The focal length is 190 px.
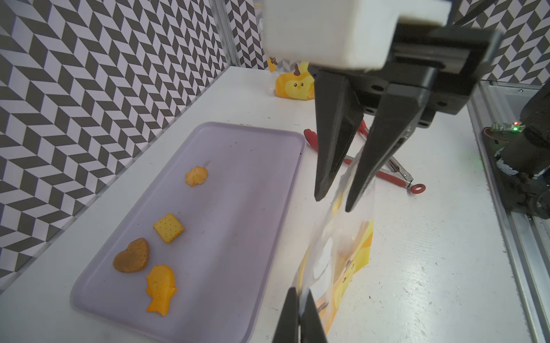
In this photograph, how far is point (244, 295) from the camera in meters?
0.267

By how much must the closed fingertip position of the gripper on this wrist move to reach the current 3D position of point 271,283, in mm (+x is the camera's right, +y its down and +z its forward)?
(-21, 88, 178)

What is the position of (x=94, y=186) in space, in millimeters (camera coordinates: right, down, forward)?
(-406, 14, 408)

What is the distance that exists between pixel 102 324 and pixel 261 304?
0.218 m

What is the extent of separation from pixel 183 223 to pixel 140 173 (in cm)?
17.8

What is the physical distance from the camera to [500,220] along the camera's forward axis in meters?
0.302

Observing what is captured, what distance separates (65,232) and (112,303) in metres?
0.181

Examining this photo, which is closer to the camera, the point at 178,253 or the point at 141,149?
the point at 178,253

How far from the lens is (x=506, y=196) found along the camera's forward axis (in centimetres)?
31.7

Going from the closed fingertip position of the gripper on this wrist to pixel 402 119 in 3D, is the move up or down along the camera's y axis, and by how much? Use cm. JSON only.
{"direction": "up", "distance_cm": 8.2}

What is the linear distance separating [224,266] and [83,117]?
1.298 feet

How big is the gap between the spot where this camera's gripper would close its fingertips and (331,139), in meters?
0.091

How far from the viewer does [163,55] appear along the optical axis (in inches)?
19.62

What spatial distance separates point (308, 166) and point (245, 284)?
225 mm

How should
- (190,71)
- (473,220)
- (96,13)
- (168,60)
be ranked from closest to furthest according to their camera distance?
(473,220) → (96,13) → (168,60) → (190,71)

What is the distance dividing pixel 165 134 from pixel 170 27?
26.6 centimetres

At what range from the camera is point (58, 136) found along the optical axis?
353 mm

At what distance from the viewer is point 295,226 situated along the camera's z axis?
1.043 ft

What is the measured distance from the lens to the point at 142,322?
25.8cm

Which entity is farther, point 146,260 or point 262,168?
point 262,168

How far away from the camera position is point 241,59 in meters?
0.733

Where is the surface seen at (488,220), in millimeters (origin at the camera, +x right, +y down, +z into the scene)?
(322, 61, 306)

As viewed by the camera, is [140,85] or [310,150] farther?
[140,85]

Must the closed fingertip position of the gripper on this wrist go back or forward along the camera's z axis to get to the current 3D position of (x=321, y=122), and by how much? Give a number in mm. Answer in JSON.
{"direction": "forward", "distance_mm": 39}

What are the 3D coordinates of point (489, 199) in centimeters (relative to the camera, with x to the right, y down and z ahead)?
(34.4, 3.2, 32.5)

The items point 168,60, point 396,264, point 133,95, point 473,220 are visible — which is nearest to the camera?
point 396,264

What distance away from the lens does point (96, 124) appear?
0.398m
